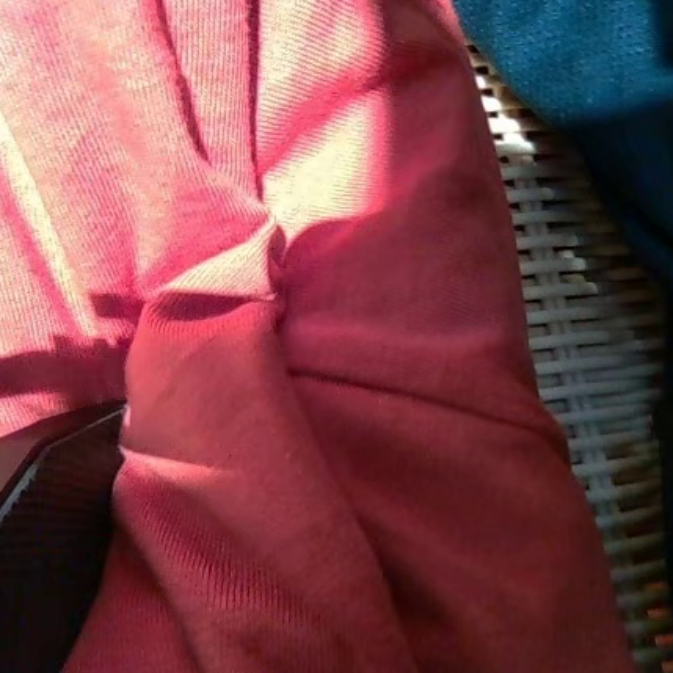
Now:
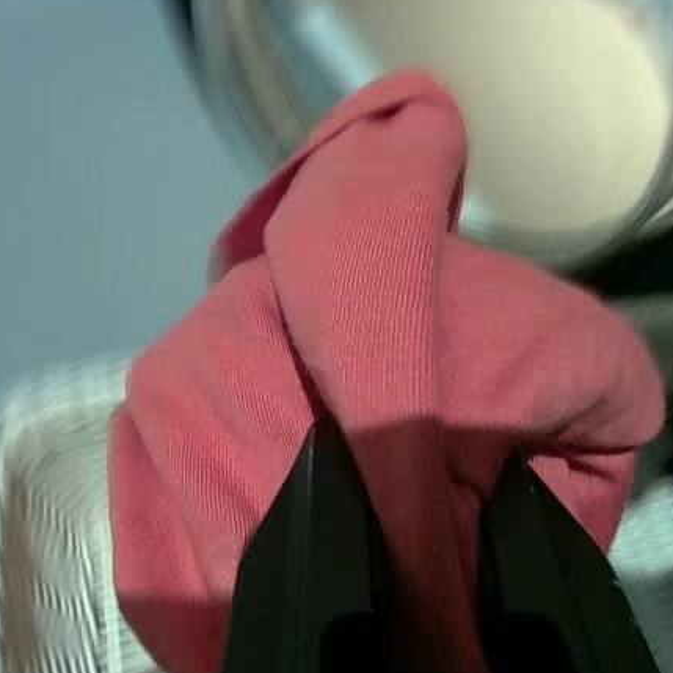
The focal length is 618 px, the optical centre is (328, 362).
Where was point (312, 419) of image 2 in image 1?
moved
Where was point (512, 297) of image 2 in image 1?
moved
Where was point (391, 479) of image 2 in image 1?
moved
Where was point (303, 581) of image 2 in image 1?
on the gripper
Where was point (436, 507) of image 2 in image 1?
moved
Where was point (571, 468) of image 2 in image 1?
on the gripper
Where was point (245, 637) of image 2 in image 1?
on the gripper
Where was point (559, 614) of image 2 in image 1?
on the gripper
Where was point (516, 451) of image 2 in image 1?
on the gripper
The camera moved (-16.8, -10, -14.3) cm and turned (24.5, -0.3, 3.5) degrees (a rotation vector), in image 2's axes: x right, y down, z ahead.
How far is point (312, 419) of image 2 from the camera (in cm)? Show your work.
In image 1: it moved, so can't triangulate
Depth by eye ≈ 10.6 cm
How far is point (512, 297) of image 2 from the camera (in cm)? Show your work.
In image 1: it moved, so can't triangulate
Depth by eye ≈ 10.0 cm
